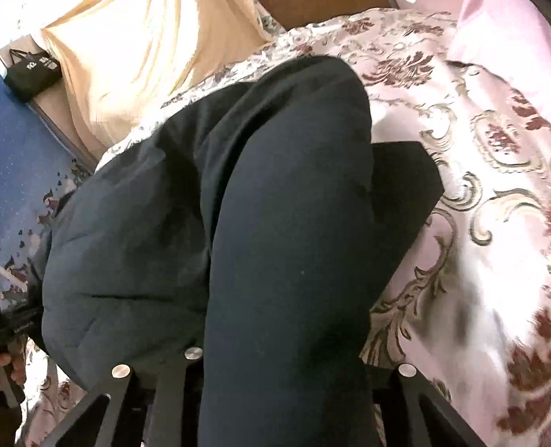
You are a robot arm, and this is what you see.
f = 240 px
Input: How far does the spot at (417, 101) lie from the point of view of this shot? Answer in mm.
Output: about 254 millimeters
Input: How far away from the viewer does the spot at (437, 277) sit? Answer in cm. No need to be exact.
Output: about 14 centimeters
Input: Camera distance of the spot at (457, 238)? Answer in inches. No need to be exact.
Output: about 6 inches
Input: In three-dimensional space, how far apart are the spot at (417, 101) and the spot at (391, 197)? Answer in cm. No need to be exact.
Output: about 22 centimeters
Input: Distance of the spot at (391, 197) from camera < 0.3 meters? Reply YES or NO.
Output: YES
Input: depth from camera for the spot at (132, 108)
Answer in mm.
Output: about 901 millimeters
